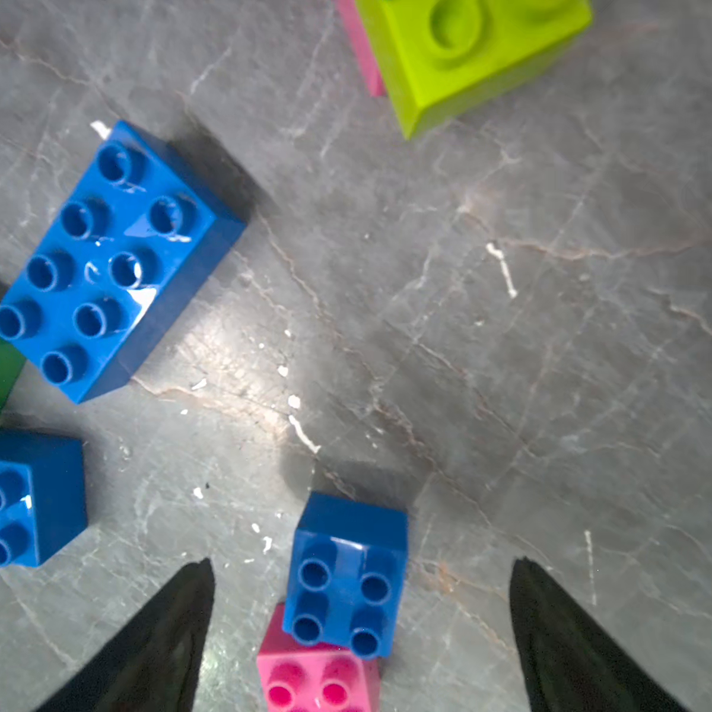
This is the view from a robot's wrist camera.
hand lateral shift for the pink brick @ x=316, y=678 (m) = left: 0.014
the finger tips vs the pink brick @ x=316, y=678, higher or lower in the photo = higher
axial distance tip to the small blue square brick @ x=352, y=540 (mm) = 12
